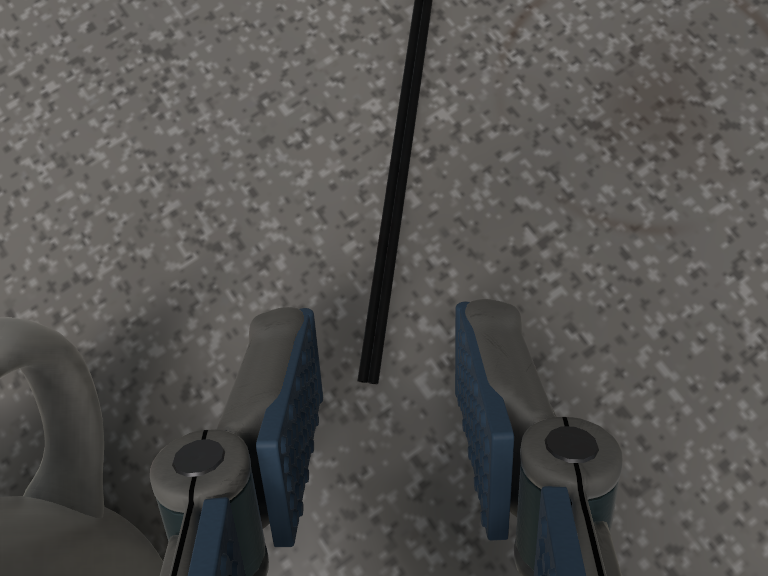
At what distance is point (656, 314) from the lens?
0.617ft

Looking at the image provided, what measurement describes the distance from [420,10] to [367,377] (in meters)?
0.120

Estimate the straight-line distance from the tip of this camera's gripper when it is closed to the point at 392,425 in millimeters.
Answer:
50

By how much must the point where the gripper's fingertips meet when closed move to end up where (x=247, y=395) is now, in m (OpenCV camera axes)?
(-0.025, -0.002, -0.020)

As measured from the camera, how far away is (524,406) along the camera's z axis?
0.108 metres

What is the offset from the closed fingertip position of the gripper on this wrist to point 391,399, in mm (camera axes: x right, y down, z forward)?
(1, 10, 49)

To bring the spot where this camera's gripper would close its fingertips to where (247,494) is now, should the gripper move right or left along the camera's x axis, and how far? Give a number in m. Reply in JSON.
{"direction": "left", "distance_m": 0.022}

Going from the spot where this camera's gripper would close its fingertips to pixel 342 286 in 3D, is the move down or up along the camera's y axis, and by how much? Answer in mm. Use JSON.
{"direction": "up", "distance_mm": 21}

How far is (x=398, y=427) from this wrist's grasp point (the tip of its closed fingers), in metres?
0.050

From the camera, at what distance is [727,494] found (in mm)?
175

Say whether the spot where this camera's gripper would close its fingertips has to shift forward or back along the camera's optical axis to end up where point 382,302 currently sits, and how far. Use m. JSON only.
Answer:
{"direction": "forward", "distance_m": 0.053}

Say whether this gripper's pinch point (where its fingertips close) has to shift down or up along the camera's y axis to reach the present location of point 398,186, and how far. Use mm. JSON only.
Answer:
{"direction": "up", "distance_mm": 51}

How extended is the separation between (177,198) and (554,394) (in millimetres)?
126

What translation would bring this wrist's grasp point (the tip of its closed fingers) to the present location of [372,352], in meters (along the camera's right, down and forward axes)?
(-0.004, -0.003, 0.050)

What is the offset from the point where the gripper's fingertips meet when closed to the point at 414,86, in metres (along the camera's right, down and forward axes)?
(0.009, -0.084, 0.071)

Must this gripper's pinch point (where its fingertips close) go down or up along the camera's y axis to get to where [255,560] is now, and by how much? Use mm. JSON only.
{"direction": "down", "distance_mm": 23}

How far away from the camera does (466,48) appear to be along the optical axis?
0.213 m

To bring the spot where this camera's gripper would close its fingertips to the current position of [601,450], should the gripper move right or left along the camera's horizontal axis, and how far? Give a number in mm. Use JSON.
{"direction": "right", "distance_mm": 32}

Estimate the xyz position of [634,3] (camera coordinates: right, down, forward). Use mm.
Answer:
(82, -93, 215)
